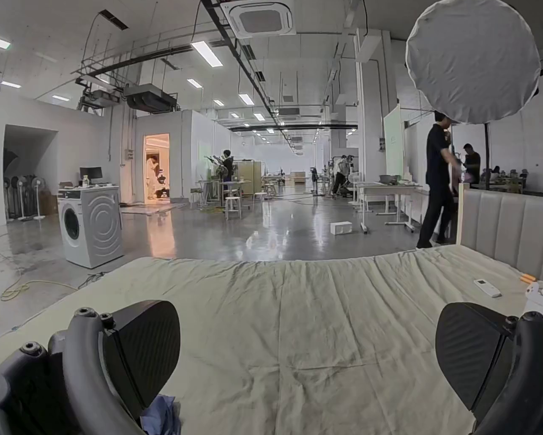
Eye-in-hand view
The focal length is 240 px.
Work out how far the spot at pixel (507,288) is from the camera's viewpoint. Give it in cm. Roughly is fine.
60 centimeters.
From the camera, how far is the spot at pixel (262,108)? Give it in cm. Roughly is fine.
795 centimeters.
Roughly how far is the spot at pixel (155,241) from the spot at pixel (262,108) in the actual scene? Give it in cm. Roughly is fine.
626 centimeters.
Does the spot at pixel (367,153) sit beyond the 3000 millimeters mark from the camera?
Yep.
